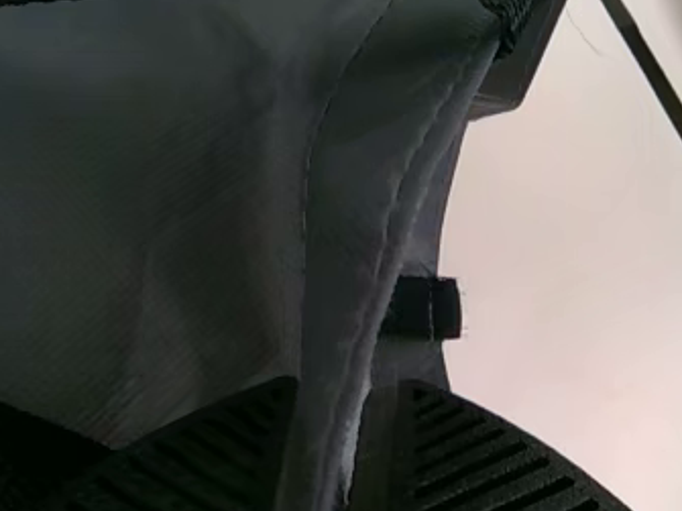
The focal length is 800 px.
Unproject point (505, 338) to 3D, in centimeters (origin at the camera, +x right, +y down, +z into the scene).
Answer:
(7.5, 3.8, 35.7)

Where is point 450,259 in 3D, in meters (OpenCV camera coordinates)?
(0.050, 0.002, 0.356)

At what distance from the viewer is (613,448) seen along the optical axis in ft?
1.193

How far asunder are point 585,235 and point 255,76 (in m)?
0.213

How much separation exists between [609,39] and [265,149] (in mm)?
286

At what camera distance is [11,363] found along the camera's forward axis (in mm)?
202

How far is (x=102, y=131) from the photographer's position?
22.3 cm

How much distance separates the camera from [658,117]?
1.480 feet

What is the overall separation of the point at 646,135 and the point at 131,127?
0.315m

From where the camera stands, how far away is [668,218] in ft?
1.401

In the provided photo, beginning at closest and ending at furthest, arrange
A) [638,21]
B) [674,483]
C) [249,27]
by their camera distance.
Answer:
1. [249,27]
2. [674,483]
3. [638,21]

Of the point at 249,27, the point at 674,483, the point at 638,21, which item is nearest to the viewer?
the point at 249,27

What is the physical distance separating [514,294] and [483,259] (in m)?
0.022

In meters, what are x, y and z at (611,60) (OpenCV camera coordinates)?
(0.154, -0.110, 0.450)

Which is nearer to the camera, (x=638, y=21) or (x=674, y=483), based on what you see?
(x=674, y=483)

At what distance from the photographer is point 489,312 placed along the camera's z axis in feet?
1.172

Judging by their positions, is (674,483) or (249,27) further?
(674,483)

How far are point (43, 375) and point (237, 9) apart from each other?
12.3 centimetres

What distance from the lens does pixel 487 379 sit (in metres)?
0.345

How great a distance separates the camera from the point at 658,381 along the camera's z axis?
38.7 centimetres

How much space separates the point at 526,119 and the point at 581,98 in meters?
0.045

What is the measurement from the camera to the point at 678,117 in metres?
0.459
